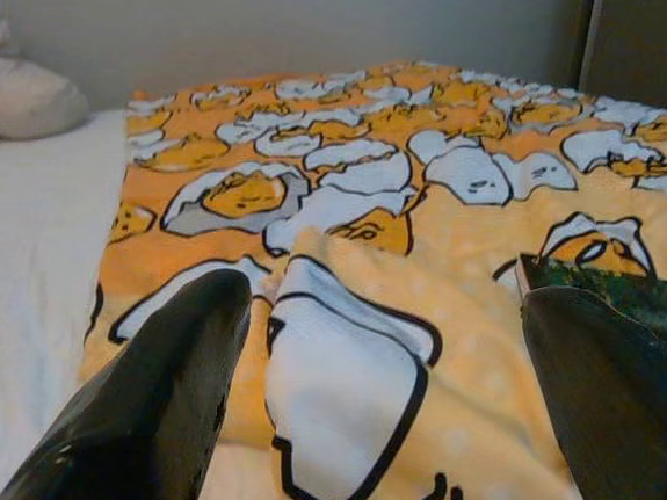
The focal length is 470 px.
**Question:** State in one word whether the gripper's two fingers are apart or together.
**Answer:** Apart

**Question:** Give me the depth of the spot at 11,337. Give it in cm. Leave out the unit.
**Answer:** 37.9

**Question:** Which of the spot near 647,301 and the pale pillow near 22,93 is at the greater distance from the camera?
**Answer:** pale pillow

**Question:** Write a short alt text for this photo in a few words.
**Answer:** Gripper over a cartoon egg-print blanket

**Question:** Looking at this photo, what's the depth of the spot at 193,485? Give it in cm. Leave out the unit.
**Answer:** 7.7

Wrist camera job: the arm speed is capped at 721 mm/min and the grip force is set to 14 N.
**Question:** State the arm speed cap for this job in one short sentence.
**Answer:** The arm speed is capped at 721 mm/min.

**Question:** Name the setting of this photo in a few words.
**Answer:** On what looks like a bed

